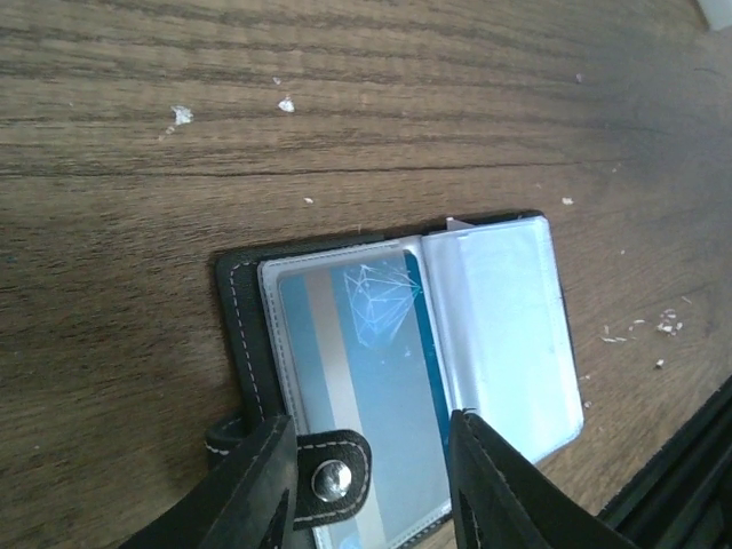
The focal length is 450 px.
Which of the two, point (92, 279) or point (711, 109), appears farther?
point (711, 109)

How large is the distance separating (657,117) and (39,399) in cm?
37.7

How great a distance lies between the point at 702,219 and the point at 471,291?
292mm

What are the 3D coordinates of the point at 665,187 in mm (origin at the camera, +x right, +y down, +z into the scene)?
(205, -64, 309)

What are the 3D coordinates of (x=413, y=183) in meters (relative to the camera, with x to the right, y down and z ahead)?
(0.016, -0.036, 0.168)

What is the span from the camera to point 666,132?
0.320 metres

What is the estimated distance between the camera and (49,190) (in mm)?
101

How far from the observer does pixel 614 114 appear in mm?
274

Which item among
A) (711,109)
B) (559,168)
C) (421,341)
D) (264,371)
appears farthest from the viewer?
(711,109)

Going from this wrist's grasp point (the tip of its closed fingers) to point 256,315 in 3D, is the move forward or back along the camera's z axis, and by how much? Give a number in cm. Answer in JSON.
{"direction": "forward", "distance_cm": 2.8}

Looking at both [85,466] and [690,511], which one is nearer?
[85,466]

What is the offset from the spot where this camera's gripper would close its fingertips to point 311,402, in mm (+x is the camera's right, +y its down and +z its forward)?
(-17, 0, 32)

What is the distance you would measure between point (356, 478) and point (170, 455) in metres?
0.047

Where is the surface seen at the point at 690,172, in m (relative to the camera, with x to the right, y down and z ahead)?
(0.246, -0.082, 0.340)

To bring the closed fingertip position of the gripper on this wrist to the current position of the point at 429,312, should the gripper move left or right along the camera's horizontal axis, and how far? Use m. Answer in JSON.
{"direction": "right", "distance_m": 0.020}

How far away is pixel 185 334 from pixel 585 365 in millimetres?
196

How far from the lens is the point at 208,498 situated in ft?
0.196

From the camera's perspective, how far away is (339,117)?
0.151 m

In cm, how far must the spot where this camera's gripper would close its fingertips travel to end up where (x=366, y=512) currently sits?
5.1

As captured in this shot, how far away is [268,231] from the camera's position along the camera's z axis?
5.19 inches

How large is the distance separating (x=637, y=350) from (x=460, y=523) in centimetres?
22.4

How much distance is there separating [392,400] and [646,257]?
22.3cm

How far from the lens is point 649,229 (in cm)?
28.8

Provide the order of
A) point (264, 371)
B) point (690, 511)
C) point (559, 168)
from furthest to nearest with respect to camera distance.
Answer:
1. point (690, 511)
2. point (559, 168)
3. point (264, 371)

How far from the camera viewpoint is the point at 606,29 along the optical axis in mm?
280

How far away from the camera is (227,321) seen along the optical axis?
120 millimetres

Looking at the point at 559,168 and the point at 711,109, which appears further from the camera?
the point at 711,109
